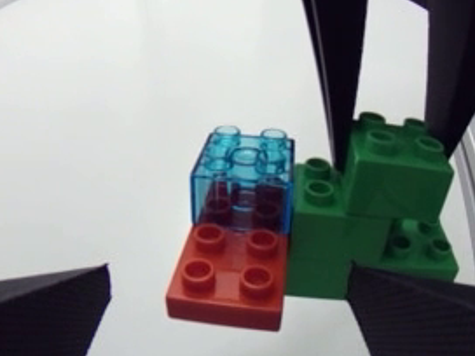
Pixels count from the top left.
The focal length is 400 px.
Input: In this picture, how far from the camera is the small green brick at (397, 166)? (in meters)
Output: That's 0.10 meters.
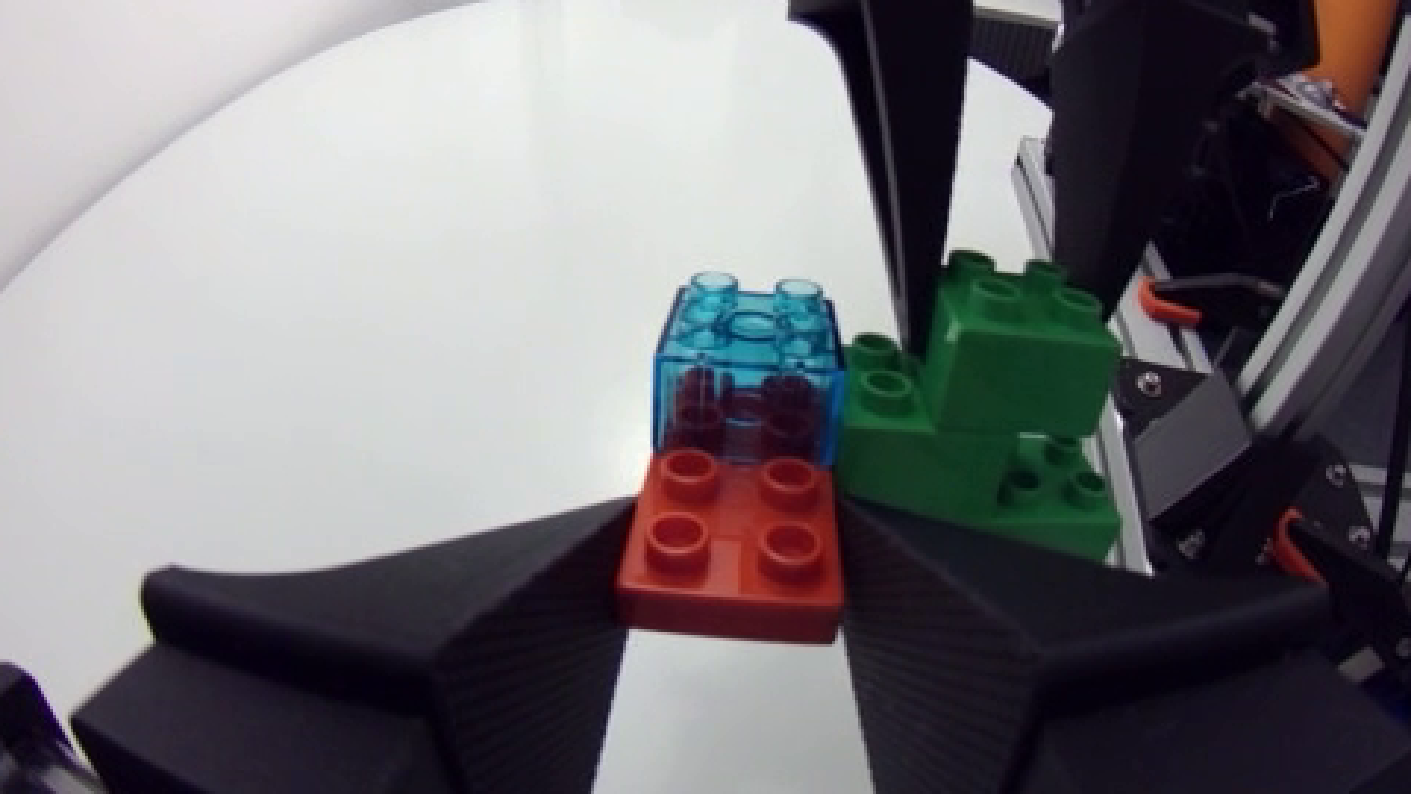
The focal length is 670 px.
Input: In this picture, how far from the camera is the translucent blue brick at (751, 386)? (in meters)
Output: That's 0.11 meters.
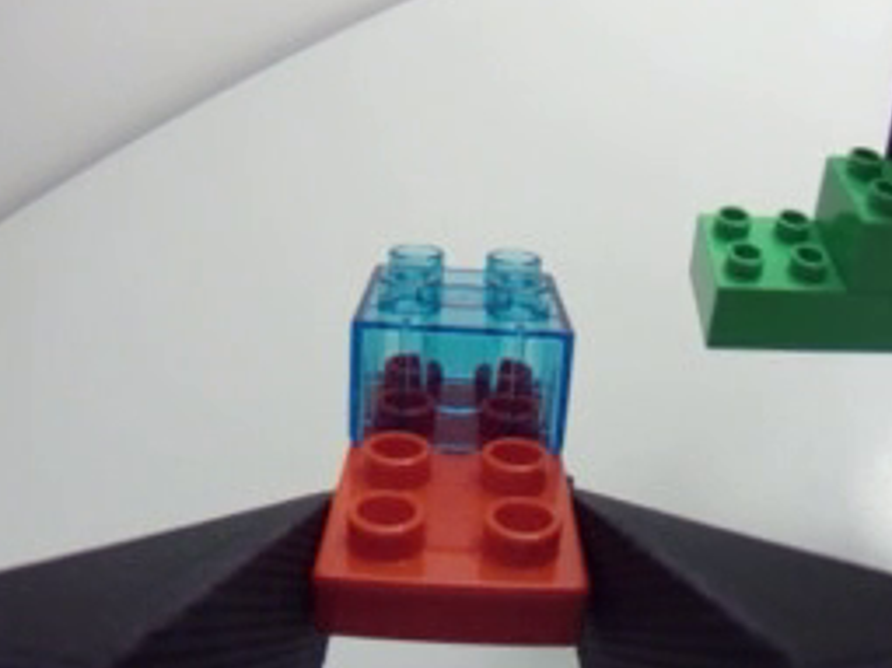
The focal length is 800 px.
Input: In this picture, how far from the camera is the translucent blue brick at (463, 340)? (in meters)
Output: That's 0.11 meters.
